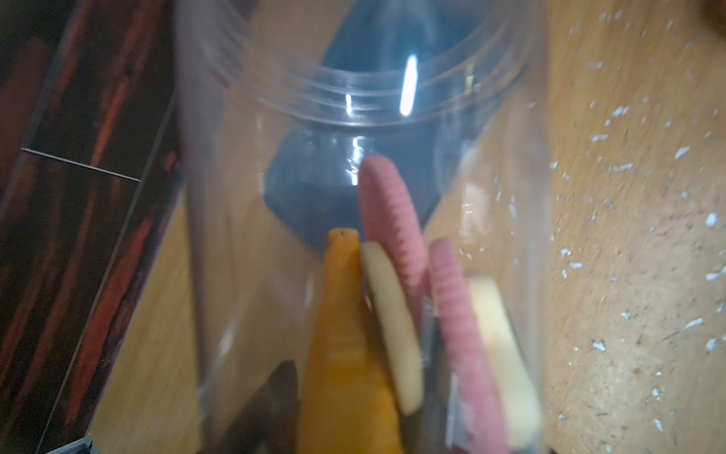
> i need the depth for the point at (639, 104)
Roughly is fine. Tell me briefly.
Depth: 21 centimeters.
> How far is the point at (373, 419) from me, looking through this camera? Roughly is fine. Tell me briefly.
It's 5 centimeters away.
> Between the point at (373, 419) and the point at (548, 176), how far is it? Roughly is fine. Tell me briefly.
Around 24 centimeters, point to point.
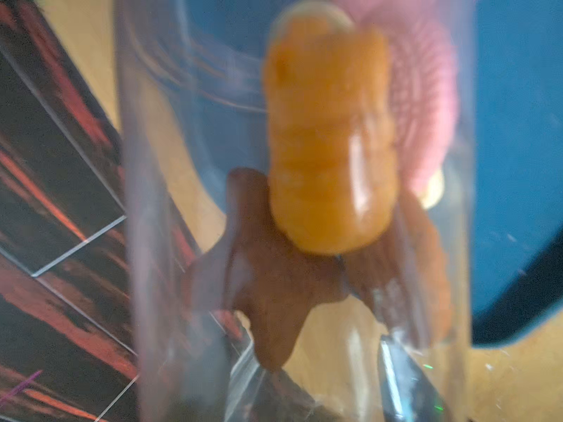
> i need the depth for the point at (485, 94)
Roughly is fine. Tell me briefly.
Depth: 6 centimeters.
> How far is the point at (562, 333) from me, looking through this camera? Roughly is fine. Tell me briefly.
It's 9 centimeters away.
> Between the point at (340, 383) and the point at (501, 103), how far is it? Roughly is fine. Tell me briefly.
Around 9 centimeters, point to point.
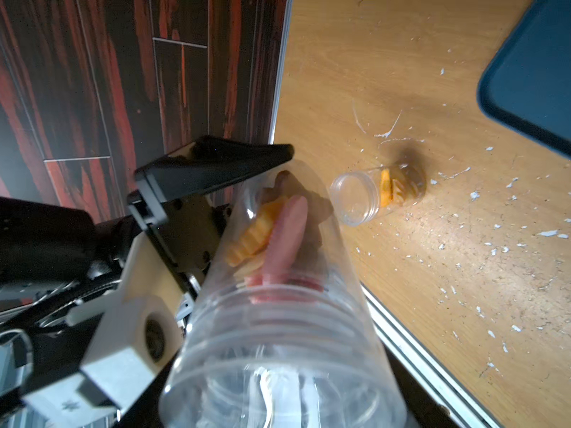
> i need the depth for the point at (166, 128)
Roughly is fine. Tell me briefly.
Depth: 57 centimeters.
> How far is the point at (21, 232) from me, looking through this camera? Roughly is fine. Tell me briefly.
It's 13 centimeters away.
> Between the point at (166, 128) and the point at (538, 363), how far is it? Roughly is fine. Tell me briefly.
Around 73 centimeters, point to point.
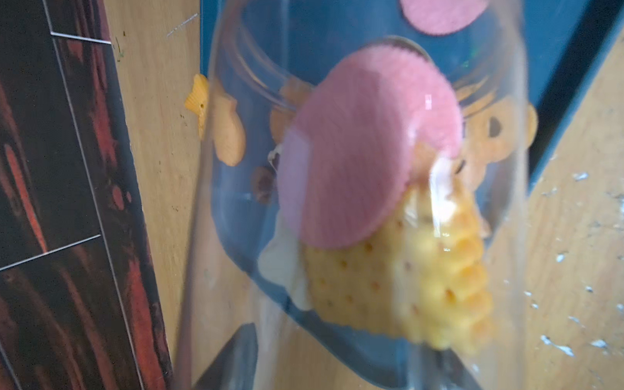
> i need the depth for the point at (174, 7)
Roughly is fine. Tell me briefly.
Depth: 22 centimeters.
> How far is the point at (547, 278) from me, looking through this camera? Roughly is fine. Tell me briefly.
It's 11 centimeters away.
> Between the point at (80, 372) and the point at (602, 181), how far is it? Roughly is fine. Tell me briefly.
Around 58 centimeters, point to point.
